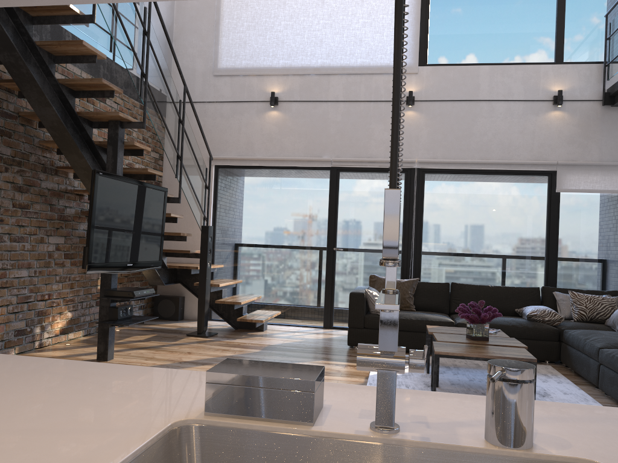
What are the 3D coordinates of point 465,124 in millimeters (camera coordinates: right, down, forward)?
(1893, -1395, 6469)

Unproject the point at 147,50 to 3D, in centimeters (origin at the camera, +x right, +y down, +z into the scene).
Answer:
(-135, -158, 447)

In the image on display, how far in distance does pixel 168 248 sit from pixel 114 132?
2.82 m

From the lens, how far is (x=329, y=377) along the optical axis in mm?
4203

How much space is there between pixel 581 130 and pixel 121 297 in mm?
5362

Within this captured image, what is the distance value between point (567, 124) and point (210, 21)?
4.66 meters

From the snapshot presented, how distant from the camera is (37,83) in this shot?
385 cm

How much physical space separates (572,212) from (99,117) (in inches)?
206

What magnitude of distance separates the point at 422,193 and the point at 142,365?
3895mm

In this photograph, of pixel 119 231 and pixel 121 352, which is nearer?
pixel 119 231

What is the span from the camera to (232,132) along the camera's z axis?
22.8ft

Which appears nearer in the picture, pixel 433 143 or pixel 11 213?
pixel 11 213

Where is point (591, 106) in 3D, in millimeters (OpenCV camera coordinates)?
(3293, -1555, 6233)

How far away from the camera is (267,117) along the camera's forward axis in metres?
6.89

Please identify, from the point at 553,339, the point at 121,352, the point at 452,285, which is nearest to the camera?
the point at 121,352

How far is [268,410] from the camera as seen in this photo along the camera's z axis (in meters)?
0.95

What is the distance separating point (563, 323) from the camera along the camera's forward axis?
5.31 metres

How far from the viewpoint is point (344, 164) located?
6.69 metres

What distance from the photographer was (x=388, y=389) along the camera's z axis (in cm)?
92

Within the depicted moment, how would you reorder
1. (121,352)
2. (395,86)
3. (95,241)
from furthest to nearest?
(121,352) > (95,241) > (395,86)

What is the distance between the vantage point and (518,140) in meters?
6.36

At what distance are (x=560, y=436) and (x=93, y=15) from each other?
12.7 ft

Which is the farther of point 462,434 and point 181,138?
point 181,138
